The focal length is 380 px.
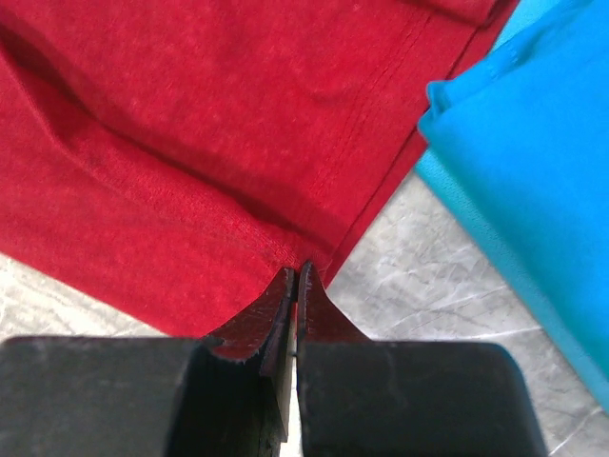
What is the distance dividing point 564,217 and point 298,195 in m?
0.097

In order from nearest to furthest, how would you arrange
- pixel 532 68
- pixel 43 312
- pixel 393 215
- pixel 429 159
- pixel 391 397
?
pixel 391 397 → pixel 532 68 → pixel 429 159 → pixel 393 215 → pixel 43 312

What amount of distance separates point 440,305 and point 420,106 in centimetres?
9.6

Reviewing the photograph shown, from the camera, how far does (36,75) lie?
0.499 ft

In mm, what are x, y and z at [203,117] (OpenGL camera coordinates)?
(-45, 44, -153)

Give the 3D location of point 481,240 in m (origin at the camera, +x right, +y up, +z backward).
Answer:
(0.069, -0.006, -0.152)

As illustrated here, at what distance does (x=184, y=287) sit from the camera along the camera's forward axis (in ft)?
0.594

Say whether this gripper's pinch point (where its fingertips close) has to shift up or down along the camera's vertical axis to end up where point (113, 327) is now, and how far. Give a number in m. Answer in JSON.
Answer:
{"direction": "down", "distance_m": 0.033}

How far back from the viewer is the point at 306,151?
15.5 cm

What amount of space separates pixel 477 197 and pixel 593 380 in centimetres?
11.6

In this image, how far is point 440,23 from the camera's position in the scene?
0.423ft

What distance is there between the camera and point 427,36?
131 millimetres

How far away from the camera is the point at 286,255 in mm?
152

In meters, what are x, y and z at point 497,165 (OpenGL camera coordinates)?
(0.055, 0.018, -0.111)

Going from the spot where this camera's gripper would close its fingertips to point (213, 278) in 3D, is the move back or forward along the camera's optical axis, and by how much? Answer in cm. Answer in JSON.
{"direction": "forward", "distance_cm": 3.0}

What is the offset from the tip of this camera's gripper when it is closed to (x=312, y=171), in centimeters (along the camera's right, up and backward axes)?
(0.5, 4.1, -0.8)

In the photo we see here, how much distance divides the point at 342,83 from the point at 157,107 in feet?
0.247

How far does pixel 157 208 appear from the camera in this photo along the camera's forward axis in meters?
0.160

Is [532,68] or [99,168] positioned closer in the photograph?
[532,68]

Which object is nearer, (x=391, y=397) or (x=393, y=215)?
(x=391, y=397)

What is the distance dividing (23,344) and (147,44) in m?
0.141

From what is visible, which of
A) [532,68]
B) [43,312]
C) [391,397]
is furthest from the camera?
[43,312]

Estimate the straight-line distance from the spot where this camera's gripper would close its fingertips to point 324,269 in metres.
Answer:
0.022

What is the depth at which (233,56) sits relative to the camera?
14.4cm

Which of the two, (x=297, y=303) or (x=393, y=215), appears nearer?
(x=297, y=303)

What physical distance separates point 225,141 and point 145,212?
0.052m

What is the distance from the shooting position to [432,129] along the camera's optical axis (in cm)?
11.4
